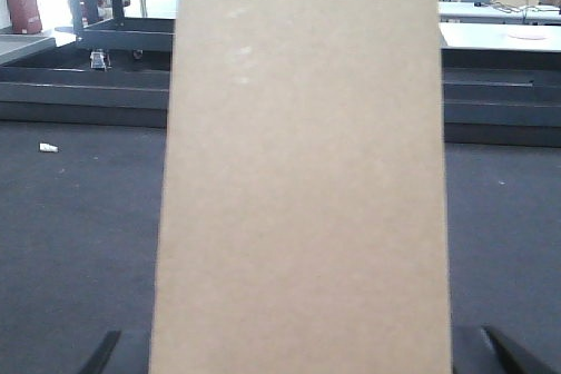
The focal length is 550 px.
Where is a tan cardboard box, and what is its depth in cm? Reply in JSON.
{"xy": [305, 245], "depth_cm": 8.9}
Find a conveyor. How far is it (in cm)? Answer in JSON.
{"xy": [39, 245], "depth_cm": 73.6}
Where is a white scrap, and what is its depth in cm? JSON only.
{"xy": [47, 147], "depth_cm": 103.5}
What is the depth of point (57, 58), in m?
1.72
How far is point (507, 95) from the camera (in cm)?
121.6
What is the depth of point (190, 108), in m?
0.09
